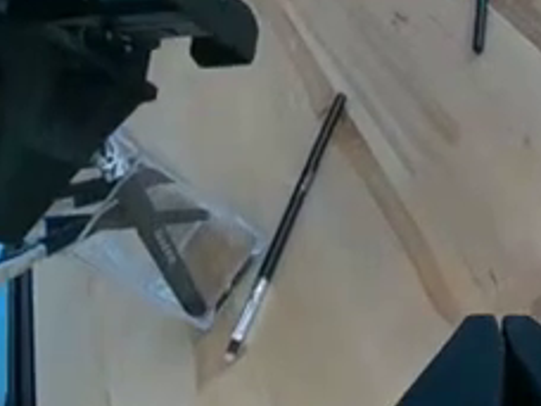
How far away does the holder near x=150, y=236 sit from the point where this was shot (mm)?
370 millimeters.

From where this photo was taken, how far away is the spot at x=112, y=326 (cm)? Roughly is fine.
About 43 centimeters.

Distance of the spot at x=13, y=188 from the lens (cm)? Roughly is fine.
Around 31 centimeters.

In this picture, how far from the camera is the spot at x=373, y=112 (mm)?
The camera is 376 millimeters from the spot at x=373, y=112.

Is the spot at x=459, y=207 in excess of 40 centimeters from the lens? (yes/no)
no

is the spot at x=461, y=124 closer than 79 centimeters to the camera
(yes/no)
yes

